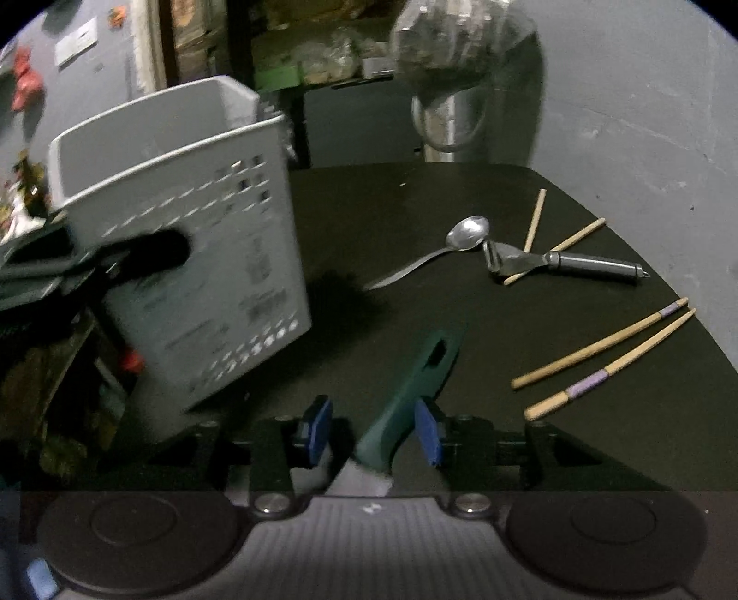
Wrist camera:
- Where along the depth axis is the surface at (151, 311), counting from the camera?
- 139 mm
- What's the depth of the surface at (292, 382) in this frame?
- 199 mm
- What's the camera's distance to the surface at (489, 135)?
- 664 mm
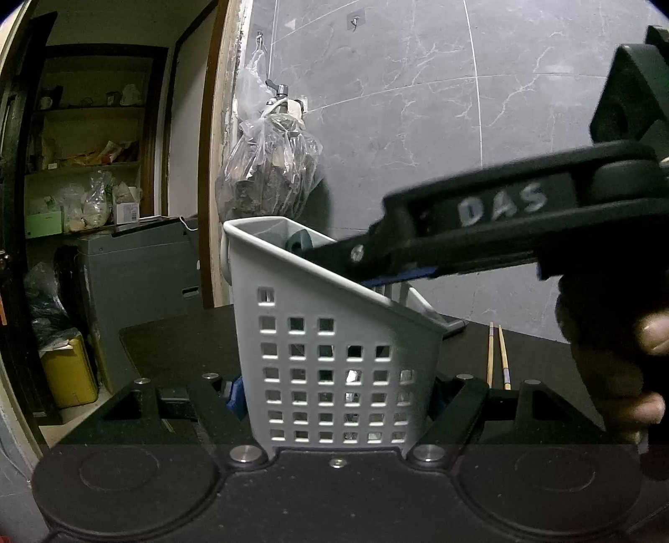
- Where along the depth axis is the surface at (363, 301), counting from the camera?
- 98 mm
- What's the depth of the surface at (310, 54) in this frame?
- 658 mm
- What's the camera's distance to the surface at (328, 508)?
- 43 mm
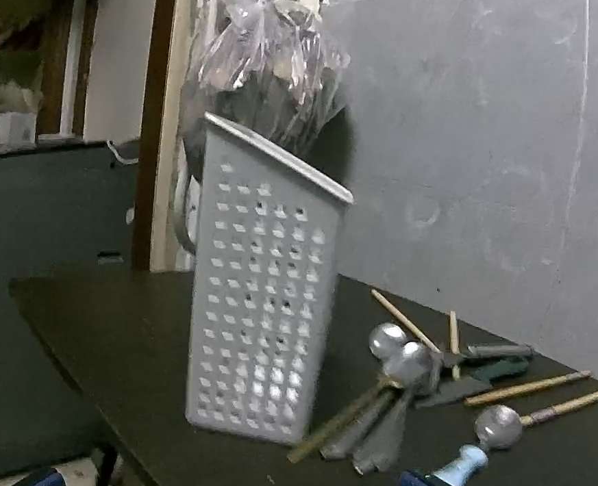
- Where along the depth axis is the surface at (553, 178), counting from the camera?
- 540 mm
- What's the depth of the surface at (146, 196) in this frame?
- 946 mm
- What's the camera's distance to the surface at (90, 344)?
- 372 mm
